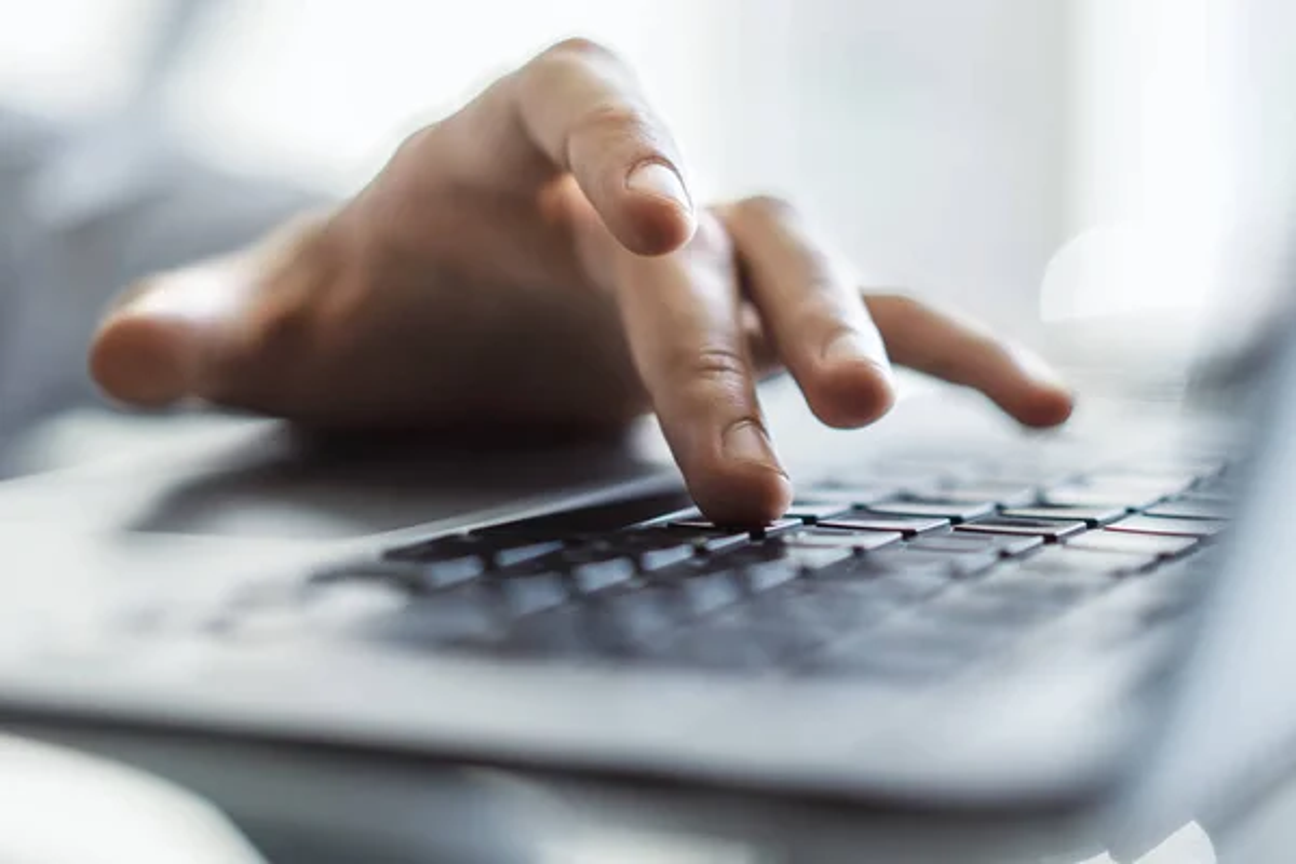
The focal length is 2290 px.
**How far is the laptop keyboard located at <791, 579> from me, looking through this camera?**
0.343 metres from the camera.

